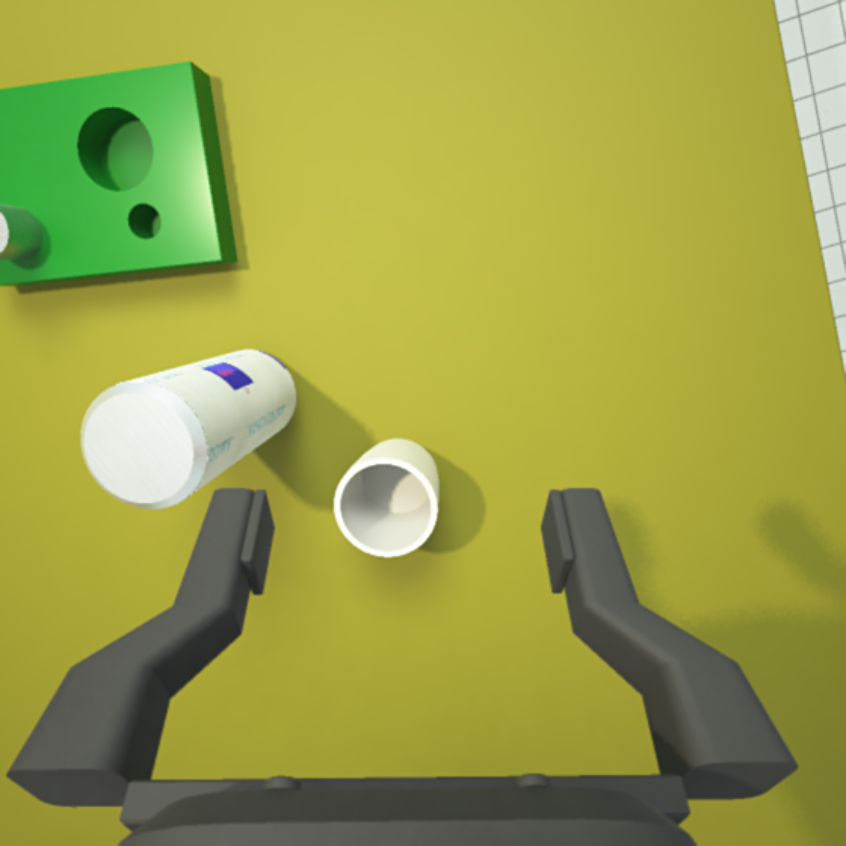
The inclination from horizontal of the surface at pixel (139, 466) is 0°.
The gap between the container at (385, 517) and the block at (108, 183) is 13 cm.
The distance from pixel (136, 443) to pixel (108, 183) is 19 cm.
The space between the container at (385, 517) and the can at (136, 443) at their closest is 5 cm.
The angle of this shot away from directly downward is 13°.
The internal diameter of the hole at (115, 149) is 4 cm.
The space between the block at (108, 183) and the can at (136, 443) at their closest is 5 cm.
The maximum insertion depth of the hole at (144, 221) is 2 cm.
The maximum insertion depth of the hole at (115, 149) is 2 cm.
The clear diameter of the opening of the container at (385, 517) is 5 cm.
